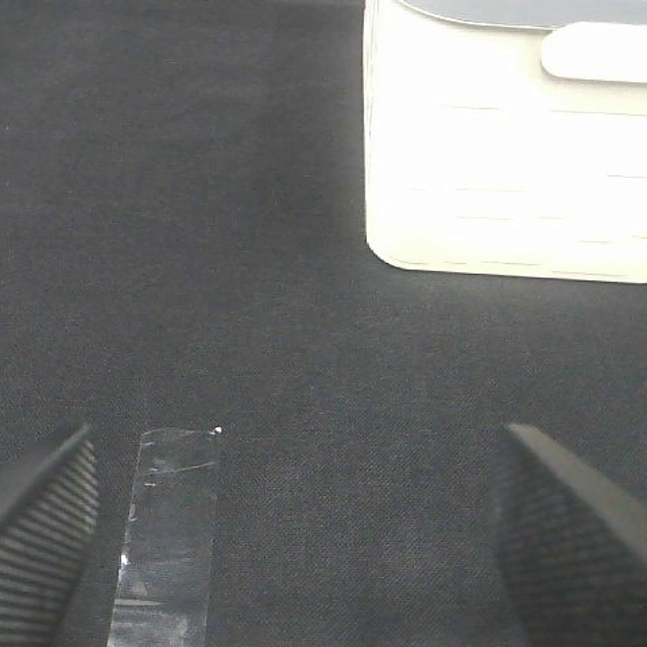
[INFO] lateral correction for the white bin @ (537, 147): Right.
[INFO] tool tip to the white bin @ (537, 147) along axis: 27.4 cm.
